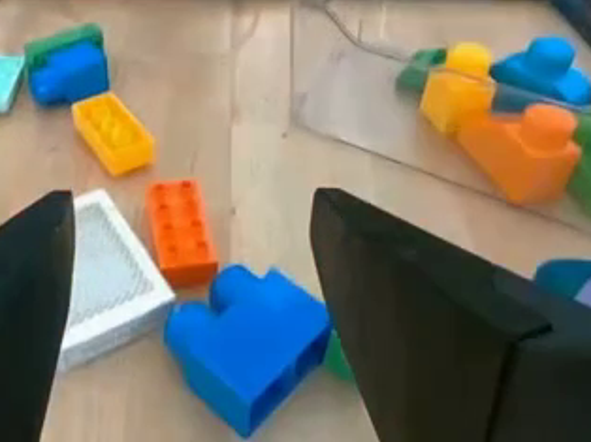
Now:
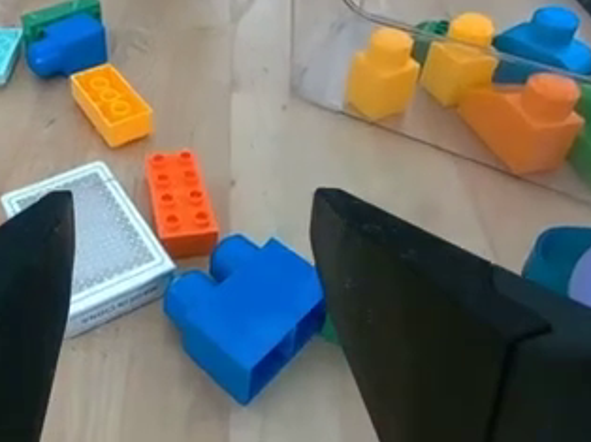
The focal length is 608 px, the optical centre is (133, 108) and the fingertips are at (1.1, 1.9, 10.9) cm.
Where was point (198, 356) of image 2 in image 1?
[199, 389]
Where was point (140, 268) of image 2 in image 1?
[140, 298]
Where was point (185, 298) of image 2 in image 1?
[185, 329]
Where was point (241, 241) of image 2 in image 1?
[241, 272]
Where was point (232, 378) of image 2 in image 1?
[233, 412]
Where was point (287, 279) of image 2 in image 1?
[287, 310]
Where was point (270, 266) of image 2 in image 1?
[270, 297]
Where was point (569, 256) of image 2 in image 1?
[568, 289]
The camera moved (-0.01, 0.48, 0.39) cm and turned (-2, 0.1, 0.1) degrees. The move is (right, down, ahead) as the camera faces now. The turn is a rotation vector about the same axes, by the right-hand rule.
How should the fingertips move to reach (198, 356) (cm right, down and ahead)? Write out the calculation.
Same point in image 1: (199, 389)
Lens distortion: small
Corrected for the turn = (199, 389) rotated by (2, -0.1, -0.1) degrees = (197, 363)
Shift in y = 363 - 356 = 7 px, too small to triangulate
Depth ≈ 28.0 cm
Right of the camera = (x - centre x) · depth / focal length = (198 - 133) · 28.0 / 608 = 3.0 cm
Down from the camera = (y - centre y) · depth / focal length = (356 - 108) · 28.0 / 608 = 11.4 cm
From the fingertips = (right, down, depth) - fingertips = (3.0, 11.4, 28.0) - (1.1, 1.9, 10.9) = (1.9, 9.5, 17.1) cm
Between the fingers? no
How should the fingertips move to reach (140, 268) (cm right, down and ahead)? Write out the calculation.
Same point in image 1: (140, 298)
Lens distortion: small
Corrected for the turn = (140, 298) rotated by (2, -0.1, -0.1) degrees = (139, 275)
Shift in y = 275 - 268 = 7 px, too small to triangulate
Depth ≈ 30.8 cm
Right of the camera = (x - centre x) · depth / focal length = (140 - 133) · 30.8 / 608 = 0.4 cm
Down from the camera = (y - centre y) · depth / focal length = (268 - 108) · 30.8 / 608 = 8.1 cm
From the fingertips = (right, down, depth) - fingertips = (0.4, 8.1, 30.8) - (1.1, 1.9, 10.9) = (-0.7, 6.2, 19.9) cm
Between the fingers? no
